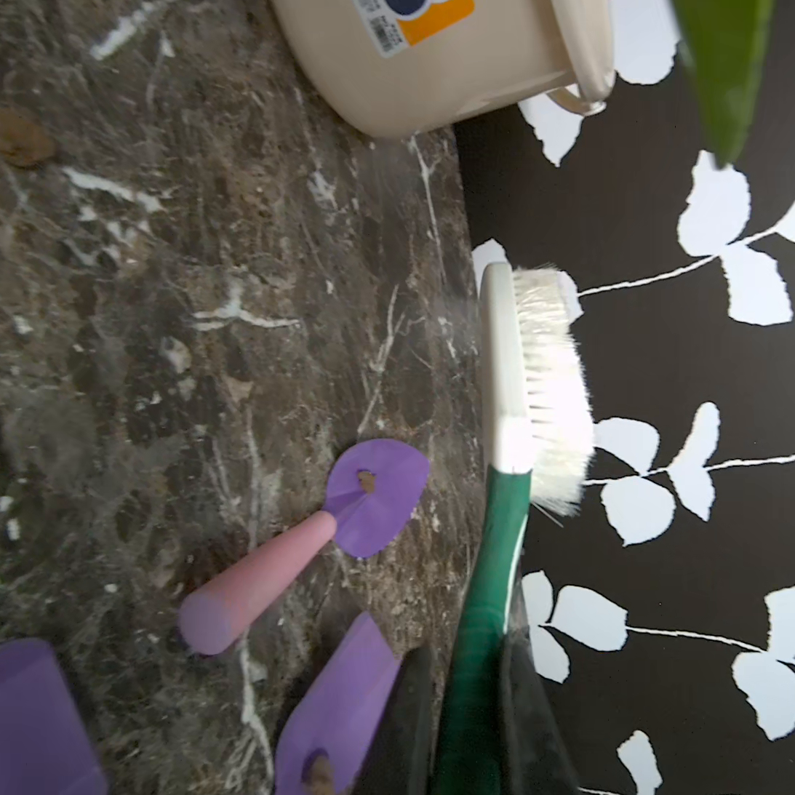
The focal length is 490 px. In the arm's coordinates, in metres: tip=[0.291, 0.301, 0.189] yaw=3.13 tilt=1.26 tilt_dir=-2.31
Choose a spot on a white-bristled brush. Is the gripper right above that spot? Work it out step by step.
White-bristled brush: at (537, 383)
Where the gripper would land: (9, 618)
Gap right in the picture ≈ 0.024 m
Gap up in the picture ≈ 0.060 m
Picture right, in the arm's axes = (cos(yaw), sin(yaw)) = (cos(3.13), sin(3.13)) = (-1.000, 0.012)
Picture up, in the arm's axes = (-sin(yaw), cos(yaw)) = (-0.012, -1.000)
Move = gap right × picture right + gap up × picture up = 0.024 × (-1.000, 0.012) + 0.060 × (-0.012, -1.000) = (-0.025, -0.060) m
New position = tip + move = (0.291, 0.301) + (-0.025, -0.060) = (0.266, 0.241) m
Distance to move = √((-0.025)² + (-0.060)²) = 0.065 m
Lined up (within 0.02 m)? 0.065 ≥ 0.02, so no
